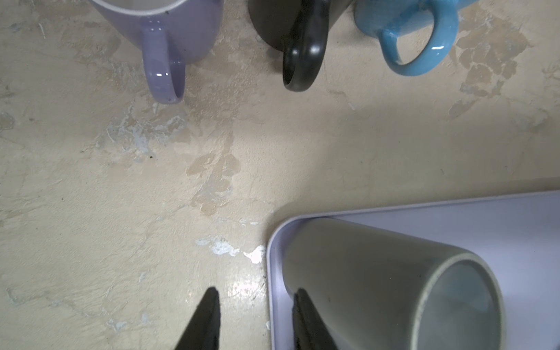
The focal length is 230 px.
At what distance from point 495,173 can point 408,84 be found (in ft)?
0.442

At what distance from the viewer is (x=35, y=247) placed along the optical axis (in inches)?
7.32

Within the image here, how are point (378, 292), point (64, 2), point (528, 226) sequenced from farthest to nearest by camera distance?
point (528, 226) > point (64, 2) > point (378, 292)

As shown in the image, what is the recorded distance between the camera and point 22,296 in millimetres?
187

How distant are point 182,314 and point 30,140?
0.638 ft

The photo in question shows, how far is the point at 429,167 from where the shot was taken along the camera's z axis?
250 millimetres

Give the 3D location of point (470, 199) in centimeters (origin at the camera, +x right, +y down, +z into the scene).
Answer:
(19.1, 2.3, 24.7)

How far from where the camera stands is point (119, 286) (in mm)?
201

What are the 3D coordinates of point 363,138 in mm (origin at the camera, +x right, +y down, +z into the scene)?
(82, -34, 234)

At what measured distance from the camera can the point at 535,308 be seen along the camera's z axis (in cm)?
28.4

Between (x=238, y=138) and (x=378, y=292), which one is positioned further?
(x=238, y=138)

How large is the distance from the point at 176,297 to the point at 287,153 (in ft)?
0.538

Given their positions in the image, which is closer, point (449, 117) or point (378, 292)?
point (378, 292)

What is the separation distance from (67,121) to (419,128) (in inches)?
12.97

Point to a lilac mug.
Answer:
[161,8]

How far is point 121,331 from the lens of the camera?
0.670 feet

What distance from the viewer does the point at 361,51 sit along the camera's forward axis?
229 millimetres

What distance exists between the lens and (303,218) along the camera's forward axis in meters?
0.219
